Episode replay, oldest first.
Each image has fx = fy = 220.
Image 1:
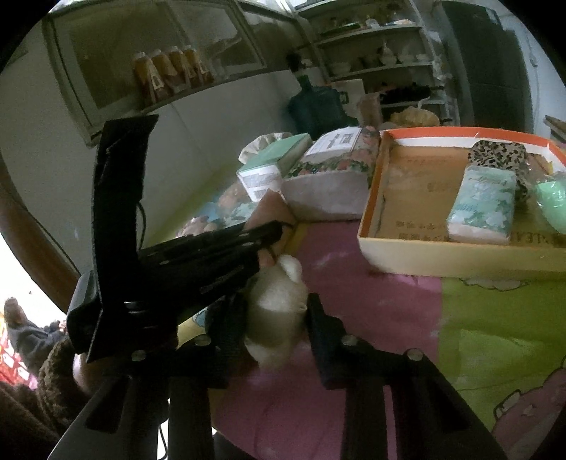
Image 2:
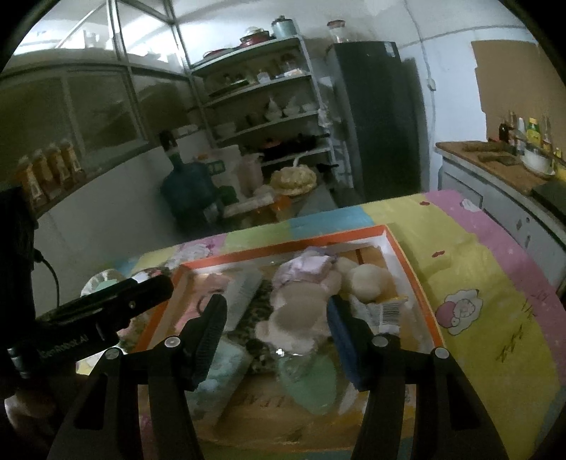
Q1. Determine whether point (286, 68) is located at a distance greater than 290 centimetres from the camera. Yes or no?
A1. no

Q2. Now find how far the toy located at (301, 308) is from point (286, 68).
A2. Somewhere around 212.0 centimetres.

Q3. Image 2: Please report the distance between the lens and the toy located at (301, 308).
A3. The depth is 14.9 centimetres.

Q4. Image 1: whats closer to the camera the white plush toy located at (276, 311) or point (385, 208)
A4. The white plush toy located at (276, 311) is in front.

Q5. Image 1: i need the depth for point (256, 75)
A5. 74.1 centimetres, roughly.

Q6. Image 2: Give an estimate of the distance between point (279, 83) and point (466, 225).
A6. Roughly 188.6 centimetres in a straight line.

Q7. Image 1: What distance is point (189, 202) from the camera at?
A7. 49.7 centimetres, roughly.

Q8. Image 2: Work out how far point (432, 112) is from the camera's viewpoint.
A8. Maybe 122.3 centimetres.

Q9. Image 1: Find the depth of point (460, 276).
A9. About 10.6 centimetres from the camera.

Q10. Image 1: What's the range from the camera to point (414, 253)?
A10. I'd estimate 11.4 centimetres.

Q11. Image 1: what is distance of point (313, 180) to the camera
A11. 18.3 centimetres from the camera.

